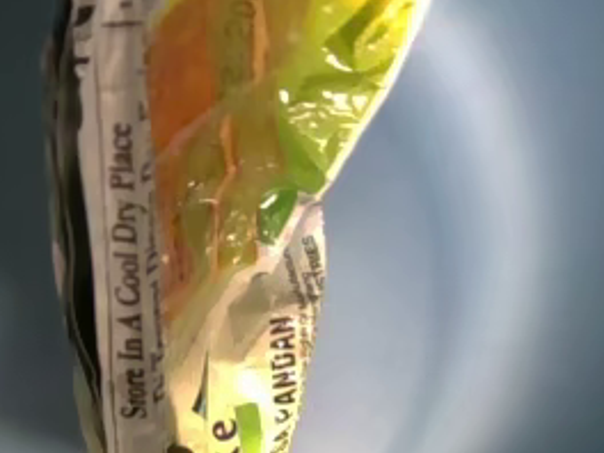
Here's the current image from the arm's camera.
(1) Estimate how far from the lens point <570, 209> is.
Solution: 147mm.
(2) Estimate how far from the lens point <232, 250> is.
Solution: 102mm.
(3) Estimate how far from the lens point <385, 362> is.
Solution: 144mm.
